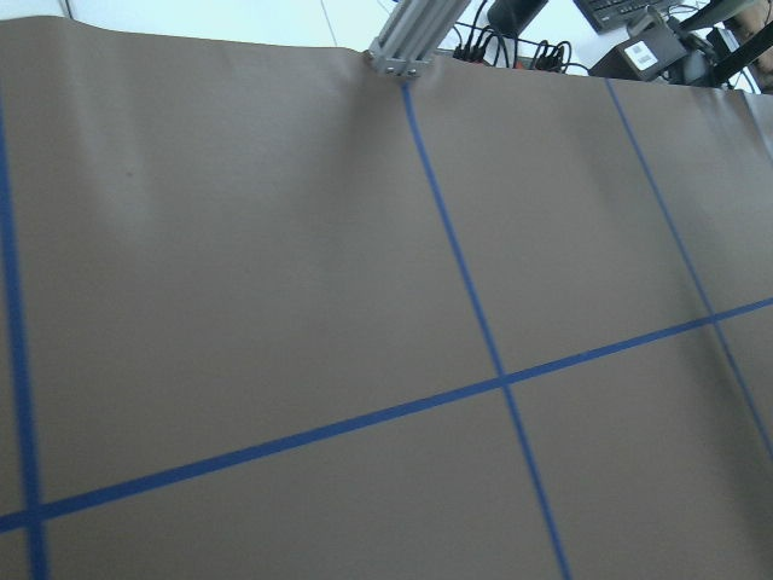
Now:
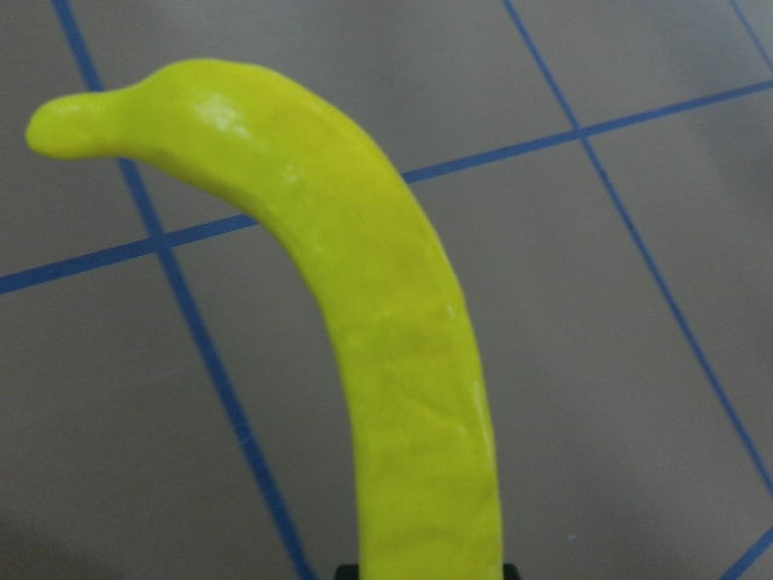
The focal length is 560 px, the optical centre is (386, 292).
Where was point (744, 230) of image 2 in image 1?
[656, 486]
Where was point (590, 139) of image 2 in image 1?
[508, 391]
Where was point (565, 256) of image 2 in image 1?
[467, 522]
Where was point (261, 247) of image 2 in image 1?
[143, 520]
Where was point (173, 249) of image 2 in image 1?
[48, 525]
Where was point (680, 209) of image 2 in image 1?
[592, 465]
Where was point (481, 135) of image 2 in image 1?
[398, 389]
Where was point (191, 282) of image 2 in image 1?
[59, 563]
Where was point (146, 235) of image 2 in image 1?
[23, 509]
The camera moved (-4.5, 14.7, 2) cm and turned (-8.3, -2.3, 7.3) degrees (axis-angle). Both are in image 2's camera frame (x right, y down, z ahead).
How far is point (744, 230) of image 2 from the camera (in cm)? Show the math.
In image 1: (656, 486)
Lens distortion: small
Corrected for the turn = (656, 486) rotated by (8.3, 2.3, -7.3) degrees = (692, 366)
Parallax in y = 366 - 230 = 136 px
Pixels from centre = 366 - 292 = 74 px
Depth = (focal length · move down - pixels from centre · move ahead) / parallax = (560 · 14.7 - 74 · 2) / 136 = (8232 - 148) / 136 = 8084 / 136 = 59.4 cm
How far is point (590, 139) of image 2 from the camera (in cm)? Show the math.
In image 1: (508, 391)
Lens distortion: small
Corrected for the turn = (508, 391) rotated by (8.3, 2.3, -7.3) degrees = (536, 292)
Parallax in y = 292 - 139 = 153 px
Pixels from centre = 292 - 292 = 0 px
Depth = (focal length · move down - pixels from centre · move ahead) / parallax = (560 · 14.7 - 0 · 2) / 153 = (8232 - 0) / 153 = 8232 / 153 = 53.8 cm
